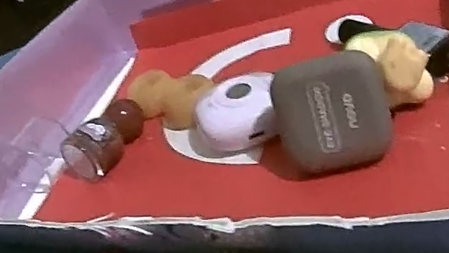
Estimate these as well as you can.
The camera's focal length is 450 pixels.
1. Of left or right, which half of the picture contains the taupe case at (328,118)?
right
2. If one arm comes in from the left edge of the photo and another from the right, which arm is nearer to the taupe case at (328,118), left or right?
right
